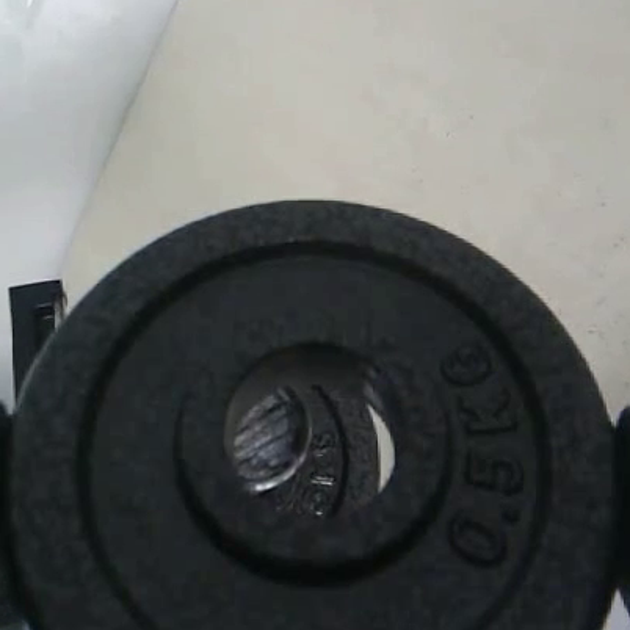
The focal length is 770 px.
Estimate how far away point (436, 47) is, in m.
0.463
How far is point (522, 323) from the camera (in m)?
0.097
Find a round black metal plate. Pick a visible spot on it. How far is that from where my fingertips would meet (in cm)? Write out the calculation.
Where the fingertips would meet: pixel (317, 456), depth ~ 12.0 cm
Round black metal plate: pixel (146, 553), depth ~ 8.2 cm
Forward = object depth - fingertip depth = 8.2 - 12.0 = -3.8 cm
Right of the fingertips ~ -1.8 cm
Down from the fingertips ~ 0.0 cm
Distance = sqrt(forward**2 + right**2 + down**2) = sqrt((-3.8)**2 + (-1.8)**2 + 0.0**2) = 4.2 cm
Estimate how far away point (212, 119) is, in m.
0.677
